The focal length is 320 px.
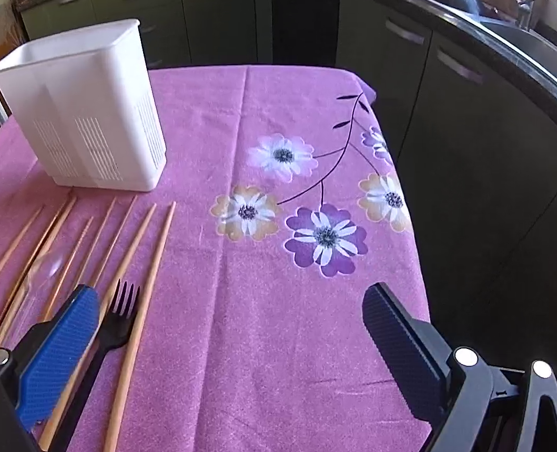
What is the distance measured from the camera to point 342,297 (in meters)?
0.246

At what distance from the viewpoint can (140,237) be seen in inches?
10.57

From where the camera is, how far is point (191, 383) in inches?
7.88

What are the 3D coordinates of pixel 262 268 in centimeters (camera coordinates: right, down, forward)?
(-1.2, 3.4, 25.9)

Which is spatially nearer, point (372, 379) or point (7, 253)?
point (372, 379)

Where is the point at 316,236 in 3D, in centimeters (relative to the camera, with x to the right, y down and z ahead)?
(3.3, 0.9, 28.0)

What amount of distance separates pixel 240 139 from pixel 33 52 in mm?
249

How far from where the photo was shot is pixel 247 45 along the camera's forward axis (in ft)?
5.589

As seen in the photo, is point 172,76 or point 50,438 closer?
point 50,438

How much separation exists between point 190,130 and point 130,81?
152 mm

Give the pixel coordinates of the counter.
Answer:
(282, 368)

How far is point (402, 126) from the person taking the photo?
78.8cm

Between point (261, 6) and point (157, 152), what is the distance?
1579 mm

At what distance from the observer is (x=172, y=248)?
0.266 metres

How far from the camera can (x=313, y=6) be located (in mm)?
968

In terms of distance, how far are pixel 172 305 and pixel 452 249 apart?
27.62 inches

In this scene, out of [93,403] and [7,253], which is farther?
[7,253]

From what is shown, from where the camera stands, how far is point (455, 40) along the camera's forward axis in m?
0.495
